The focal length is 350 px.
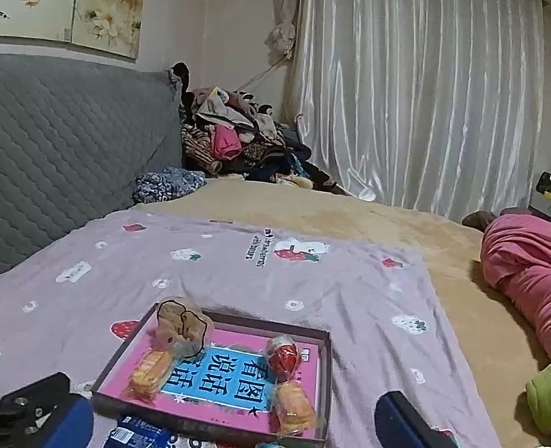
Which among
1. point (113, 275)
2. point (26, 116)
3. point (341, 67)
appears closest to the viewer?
point (113, 275)

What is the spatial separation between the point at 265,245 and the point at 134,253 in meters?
0.344

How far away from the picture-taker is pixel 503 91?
7.678 ft

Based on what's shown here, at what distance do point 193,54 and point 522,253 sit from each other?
8.338ft

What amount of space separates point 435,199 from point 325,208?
162.1 centimetres

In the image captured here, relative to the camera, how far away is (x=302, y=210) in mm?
1366

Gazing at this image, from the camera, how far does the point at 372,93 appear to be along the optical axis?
2438 millimetres

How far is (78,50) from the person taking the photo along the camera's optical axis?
1210mm

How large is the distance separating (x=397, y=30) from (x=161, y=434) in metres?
2.870

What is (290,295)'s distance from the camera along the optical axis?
68.3 centimetres

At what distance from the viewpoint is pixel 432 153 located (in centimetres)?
254.2

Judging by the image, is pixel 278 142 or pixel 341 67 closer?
pixel 278 142

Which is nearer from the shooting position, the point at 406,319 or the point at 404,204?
the point at 406,319

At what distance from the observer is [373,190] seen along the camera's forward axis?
2.503 meters

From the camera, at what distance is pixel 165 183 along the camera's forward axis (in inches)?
53.67

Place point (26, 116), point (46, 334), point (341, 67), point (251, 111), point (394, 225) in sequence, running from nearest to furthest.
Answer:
point (46, 334) → point (26, 116) → point (394, 225) → point (251, 111) → point (341, 67)

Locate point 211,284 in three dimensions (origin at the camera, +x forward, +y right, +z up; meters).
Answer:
(0.688, -0.128, -0.120)

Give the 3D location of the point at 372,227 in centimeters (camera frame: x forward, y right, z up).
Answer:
(127.2, 36.1, -0.4)

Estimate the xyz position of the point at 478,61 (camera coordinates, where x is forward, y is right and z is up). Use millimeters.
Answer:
(2298, 1673, 1423)

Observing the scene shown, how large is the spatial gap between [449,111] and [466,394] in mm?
2562

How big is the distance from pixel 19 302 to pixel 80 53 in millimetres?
1207

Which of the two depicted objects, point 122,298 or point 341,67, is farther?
point 341,67

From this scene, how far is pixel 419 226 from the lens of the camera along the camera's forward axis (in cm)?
138.9
